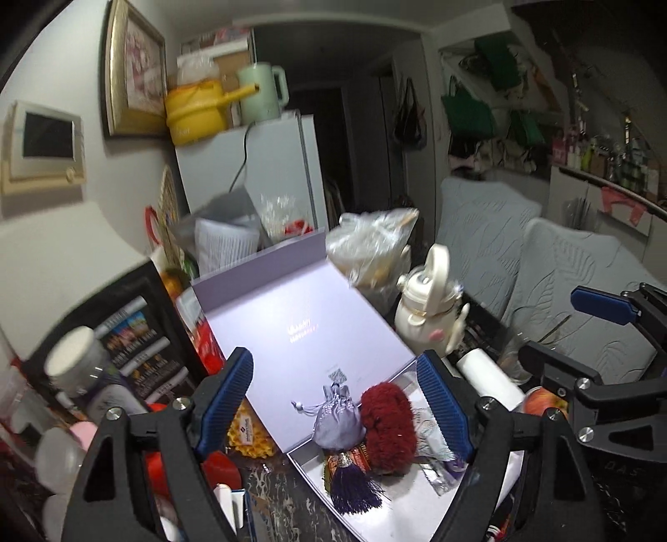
### Less than 50 centimetres between the lens and the lilac box @ column 300, row 333? Answer yes or no.
Yes

### Which of the spot at pixel column 216, row 279 and the grey drawstring pouch @ column 337, row 421 is the camera farther from?
spot at pixel column 216, row 279

### How far do you reckon the lilac box @ column 300, row 333 is from the grey drawstring pouch @ column 337, row 421, in cm? A rough figure will do.
14

### Check whether the distance from the camera to the spot at pixel column 405, row 386 exceeds 18 centimetres. Answer yes or no.
Yes

### How far away does the spot at pixel column 127, row 250 sit from the point where this was shot, in cm? A rough figure will do.
39

### The spot at pixel column 372, row 405 — depth, in cm? A rough figure will do.
26

### Which has the lower depth value, the spot at pixel column 186, row 93 or the spot at pixel column 374, row 488?
spot at pixel column 374, row 488

### Can you tell how far the spot at pixel column 359, row 194 is from the camera, in cm? A rough figure will do.
374

